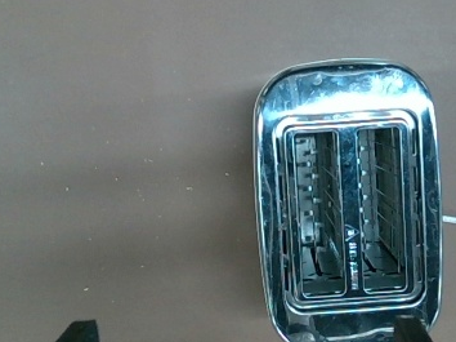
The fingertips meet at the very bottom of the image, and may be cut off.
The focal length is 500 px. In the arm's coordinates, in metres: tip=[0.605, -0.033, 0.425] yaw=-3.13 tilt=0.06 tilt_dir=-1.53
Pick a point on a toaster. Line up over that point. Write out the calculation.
Toaster: pixel (348, 208)
Where the gripper would land: (264, 200)
Gap right in the picture ≈ 0.069 m
Gap up in the picture ≈ -0.008 m
Picture right, in the arm's axes = (cos(yaw), sin(yaw)) = (cos(-3.13), sin(-3.13)) = (-1.000, -0.012)
Picture up, in the arm's axes = (-sin(yaw), cos(yaw)) = (0.012, -1.000)
Move = gap right × picture right + gap up × picture up = 0.069 × (-1.000, -0.012) + (-0.008) × (0.012, -1.000) = (-0.069, 0.007) m
Goal = tip + move = (0.605, -0.033) + (-0.069, 0.007) = (0.536, -0.026) m
Distance to move = √((-0.069)² + 0.007²) = 0.069 m
Already lined up (within 0.02 m)? 0.069 ≥ 0.02, so no
